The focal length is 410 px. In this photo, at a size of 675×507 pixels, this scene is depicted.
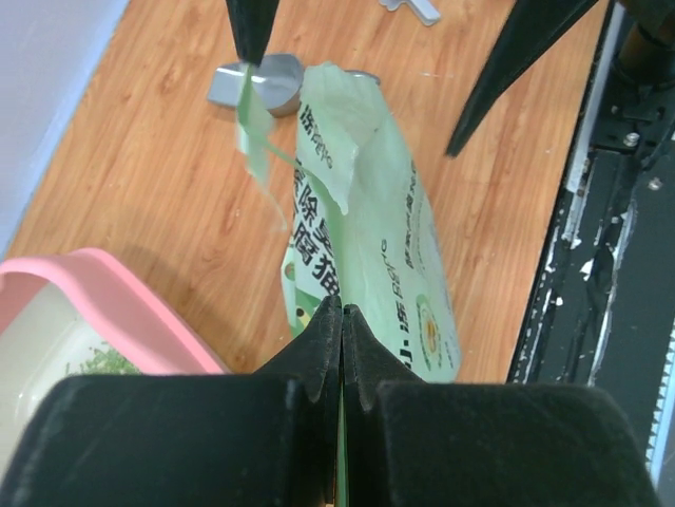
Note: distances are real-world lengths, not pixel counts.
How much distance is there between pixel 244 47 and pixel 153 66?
56.7 centimetres

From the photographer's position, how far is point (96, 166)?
0.604 m

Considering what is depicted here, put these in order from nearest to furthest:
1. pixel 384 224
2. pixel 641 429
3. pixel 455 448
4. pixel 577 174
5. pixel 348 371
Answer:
pixel 455 448 → pixel 348 371 → pixel 384 224 → pixel 641 429 → pixel 577 174

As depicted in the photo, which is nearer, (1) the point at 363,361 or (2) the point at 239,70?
(1) the point at 363,361

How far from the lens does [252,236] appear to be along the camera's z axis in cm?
50.8

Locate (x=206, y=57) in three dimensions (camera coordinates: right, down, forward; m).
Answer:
(-0.203, -0.293, 0.601)

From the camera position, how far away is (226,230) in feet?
1.703

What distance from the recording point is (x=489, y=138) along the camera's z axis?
460 millimetres

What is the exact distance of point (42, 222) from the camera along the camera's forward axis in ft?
1.982

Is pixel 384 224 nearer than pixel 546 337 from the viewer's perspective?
Yes

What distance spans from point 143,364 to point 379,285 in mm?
263

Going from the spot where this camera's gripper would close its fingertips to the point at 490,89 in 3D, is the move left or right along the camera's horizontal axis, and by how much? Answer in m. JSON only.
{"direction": "right", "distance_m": 0.047}

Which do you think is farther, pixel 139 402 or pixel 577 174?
pixel 577 174

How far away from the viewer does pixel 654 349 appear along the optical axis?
1.209 ft

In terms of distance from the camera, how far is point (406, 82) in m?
0.505

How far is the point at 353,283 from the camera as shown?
169 mm

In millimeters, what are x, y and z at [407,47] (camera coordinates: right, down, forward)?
(80, -265, 517)

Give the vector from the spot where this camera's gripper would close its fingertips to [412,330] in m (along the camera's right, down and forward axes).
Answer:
(0.036, 0.019, 0.063)

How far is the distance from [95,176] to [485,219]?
0.547m

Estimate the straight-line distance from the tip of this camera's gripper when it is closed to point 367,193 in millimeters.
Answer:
79

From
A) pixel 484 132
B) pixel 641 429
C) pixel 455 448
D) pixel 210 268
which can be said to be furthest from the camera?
pixel 210 268

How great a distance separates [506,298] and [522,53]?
13.10 inches

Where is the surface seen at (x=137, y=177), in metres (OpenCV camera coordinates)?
(-0.292, -0.112, 0.578)

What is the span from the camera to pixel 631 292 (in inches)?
15.13

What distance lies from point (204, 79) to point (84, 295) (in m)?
0.364

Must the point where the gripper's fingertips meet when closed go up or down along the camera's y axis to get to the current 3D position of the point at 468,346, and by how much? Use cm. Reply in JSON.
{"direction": "down", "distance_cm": 7.1}

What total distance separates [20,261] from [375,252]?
14.68 inches
